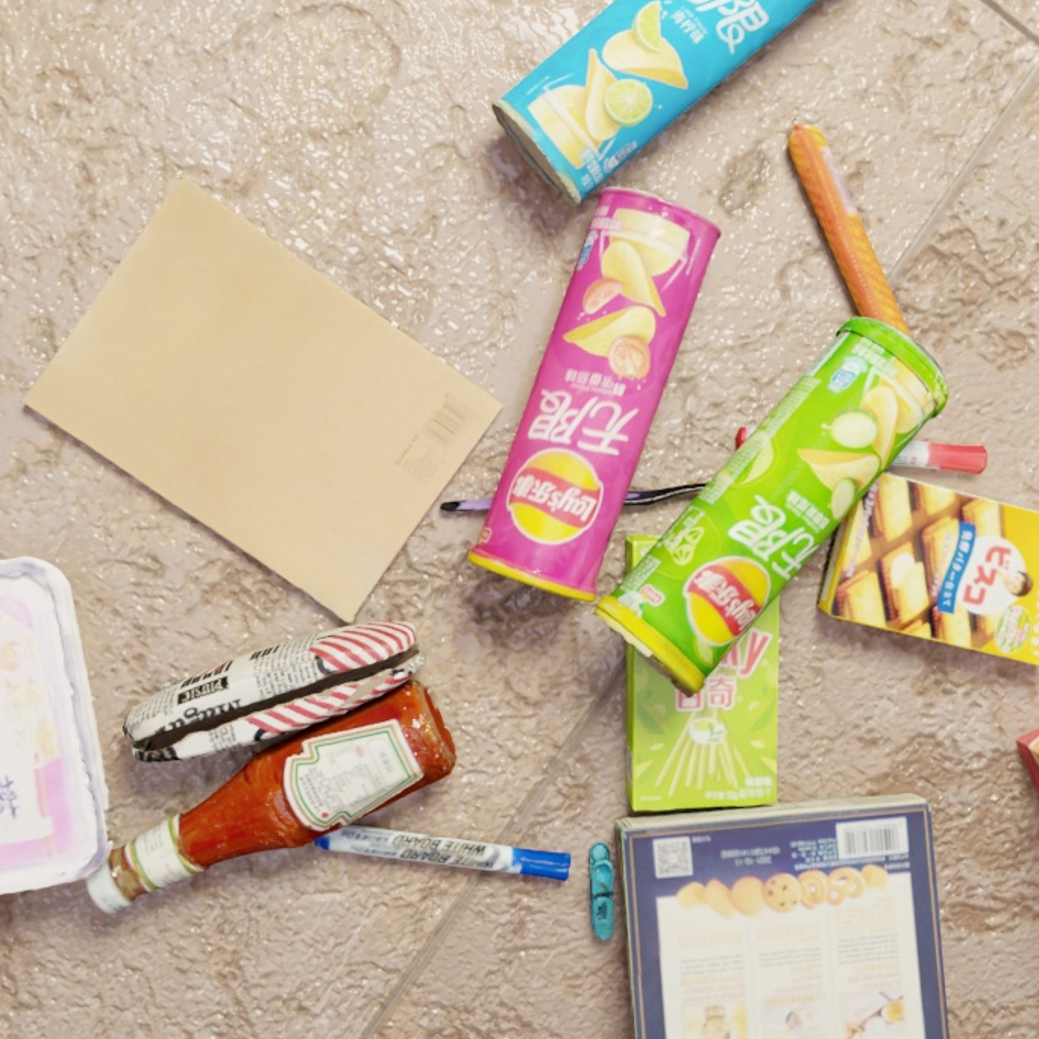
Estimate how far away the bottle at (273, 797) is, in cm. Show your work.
Opposite edges: (87, 891), (444, 722)
Actual size parallel to the image plane ≈ 21.5 cm
Apparent size = √((444 - 87)² + (891 - 722)²) = 395 px
Focal length ≈ 1390 px
Distance from the camera = focal length × actual size / apparent size = 1390 × 21.5 / 395 = 75.7 cm
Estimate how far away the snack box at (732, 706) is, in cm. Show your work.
Opposite edges: (772, 602), (772, 804)
Actual size parallel to the image plane ≈ 11.5 cm
Apparent size = 804 - 602 = 202 px
Distance from the camera = focal length × actual size / apparent size = 1390 × 11.5 / 202 = 79.1 cm
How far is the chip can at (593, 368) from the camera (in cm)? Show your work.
Opposite edges: (661, 200), (527, 585)
Actual size parallel to the image plane ≈ 21.7 cm
Apparent size = √((661 - 527)² + (585 - 200)²) = 408 px
Distance from the camera = focal length × actual size / apparent size = 1390 × 21.7 / 408 = 73.9 cm
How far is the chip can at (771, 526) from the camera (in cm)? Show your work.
Opposite edges: (913, 339), (639, 653)
Actual size parallel to the image plane ≈ 22.2 cm
Apparent size = √((913 - 639)² + (653 - 339)²) = 417 px
Distance from the camera = focal length × actual size / apparent size = 1390 × 22.2 / 417 = 74.0 cm
